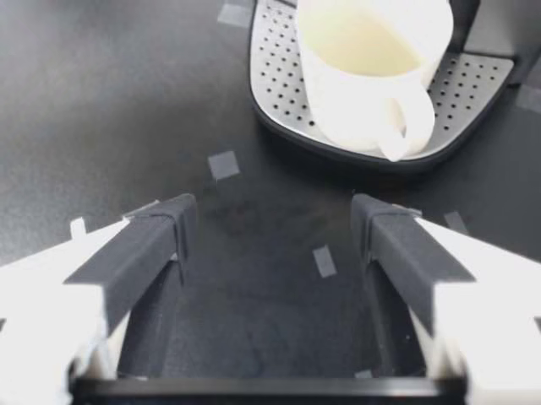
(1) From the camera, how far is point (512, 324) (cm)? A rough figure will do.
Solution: 6 cm
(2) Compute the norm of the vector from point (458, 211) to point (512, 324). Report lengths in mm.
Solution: 314 mm
